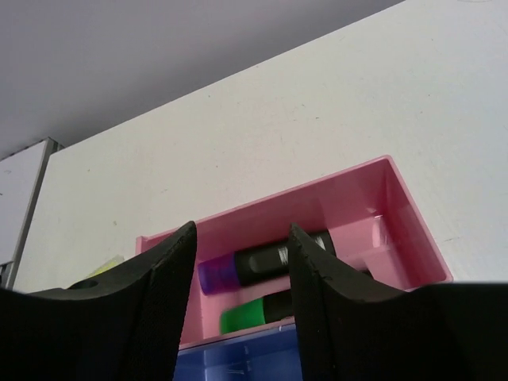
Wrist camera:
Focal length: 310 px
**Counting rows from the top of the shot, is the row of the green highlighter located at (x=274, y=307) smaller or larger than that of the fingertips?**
larger

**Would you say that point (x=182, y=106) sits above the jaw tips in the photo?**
yes

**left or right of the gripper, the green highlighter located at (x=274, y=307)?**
right

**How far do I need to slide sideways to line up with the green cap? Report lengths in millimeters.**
2mm to the right

